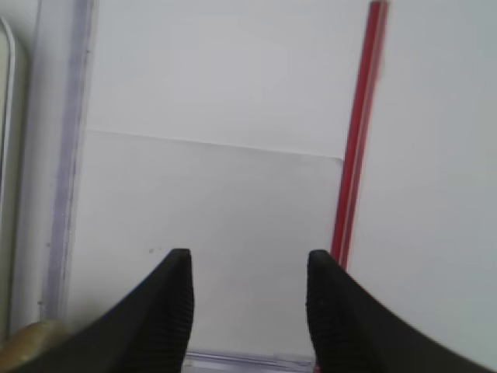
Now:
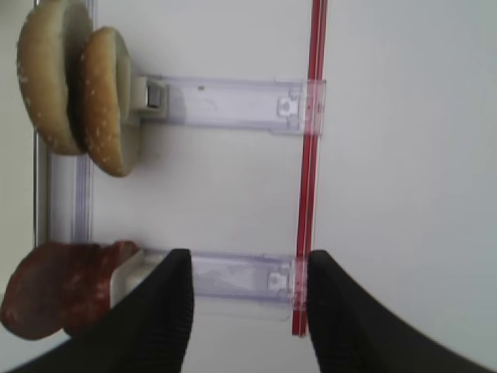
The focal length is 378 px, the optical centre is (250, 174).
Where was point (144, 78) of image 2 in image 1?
out of view
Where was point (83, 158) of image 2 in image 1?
out of view
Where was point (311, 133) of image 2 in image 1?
out of view
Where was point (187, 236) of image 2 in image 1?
out of view
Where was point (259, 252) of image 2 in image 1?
out of view
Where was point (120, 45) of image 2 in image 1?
out of view
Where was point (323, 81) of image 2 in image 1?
hidden
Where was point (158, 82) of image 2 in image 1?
out of view
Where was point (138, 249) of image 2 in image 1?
out of view
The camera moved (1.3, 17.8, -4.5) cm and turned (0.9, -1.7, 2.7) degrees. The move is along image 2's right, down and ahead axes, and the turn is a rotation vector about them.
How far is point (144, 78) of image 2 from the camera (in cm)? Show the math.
Same point in image 1: out of view, so can't triangulate
Depth ≈ 23.2 cm
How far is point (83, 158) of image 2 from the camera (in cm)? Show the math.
Same point in image 1: out of view, so can't triangulate
Depth ≈ 27.9 cm
